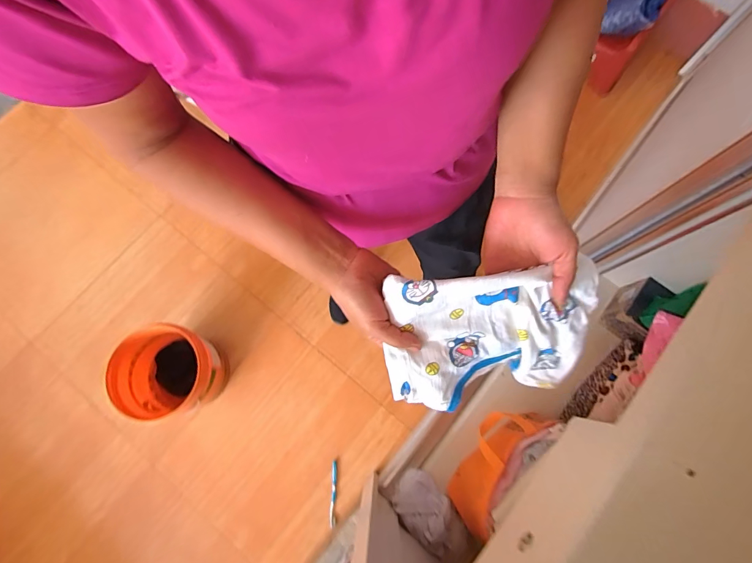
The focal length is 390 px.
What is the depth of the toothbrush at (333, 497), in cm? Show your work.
Edge pixels: (334, 458), (332, 528)
Actual size across the view ≈ 21.5 cm
Size in pixels = √((334 - 332)² + (528 - 458)²) = 70 px
Distance from the camera = focal length × actual size / size in pixels = 390 × 21.5 / 70 = 119.8 cm
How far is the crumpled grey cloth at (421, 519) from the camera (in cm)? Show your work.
Edge pixels: (398, 481), (446, 548)
Actual size across the view ≈ 22.6 cm
Size in pixels = √((446 - 398)² + (548 - 481)²) = 82 px
Distance from the camera = focal length × actual size / size in pixels = 390 × 22.6 / 82 = 107.5 cm
